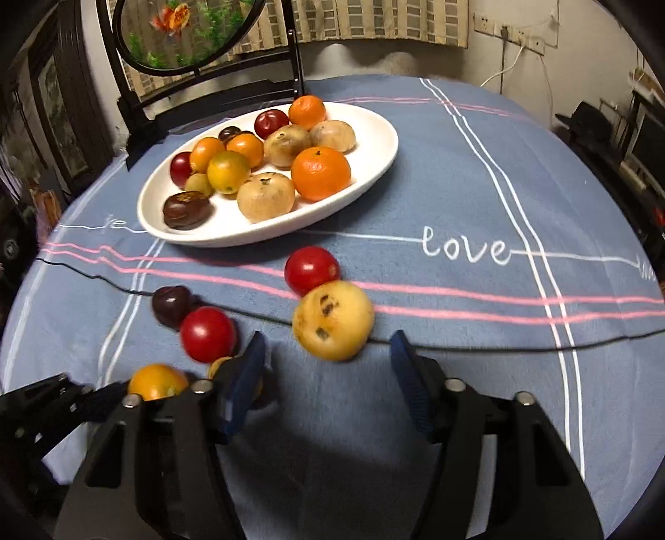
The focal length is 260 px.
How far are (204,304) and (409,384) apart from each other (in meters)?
0.13

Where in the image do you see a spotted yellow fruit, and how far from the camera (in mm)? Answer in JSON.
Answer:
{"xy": [333, 320], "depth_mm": 103}

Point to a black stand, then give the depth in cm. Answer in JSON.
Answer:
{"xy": [141, 125], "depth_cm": 34.7}

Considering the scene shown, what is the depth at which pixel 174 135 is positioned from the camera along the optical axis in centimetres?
37.9

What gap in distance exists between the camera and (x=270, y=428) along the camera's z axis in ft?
0.34

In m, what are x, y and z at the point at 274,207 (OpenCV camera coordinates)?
(-0.035, -0.040, 0.157)

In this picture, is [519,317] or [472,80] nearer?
[519,317]

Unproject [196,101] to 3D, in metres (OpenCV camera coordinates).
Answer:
(-0.233, -0.299, 0.332)

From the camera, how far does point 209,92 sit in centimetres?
83.7

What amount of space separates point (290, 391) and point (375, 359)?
0.04m

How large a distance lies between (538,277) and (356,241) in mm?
129

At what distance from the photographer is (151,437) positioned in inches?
2.16

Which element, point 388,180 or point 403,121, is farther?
point 403,121

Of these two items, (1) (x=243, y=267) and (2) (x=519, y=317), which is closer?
(2) (x=519, y=317)

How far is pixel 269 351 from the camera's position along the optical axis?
0.425 feet

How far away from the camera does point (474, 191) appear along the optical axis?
0.587ft

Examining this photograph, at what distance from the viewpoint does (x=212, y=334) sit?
115 mm

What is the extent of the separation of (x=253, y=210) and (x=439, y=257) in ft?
0.40

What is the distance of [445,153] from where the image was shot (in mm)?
213
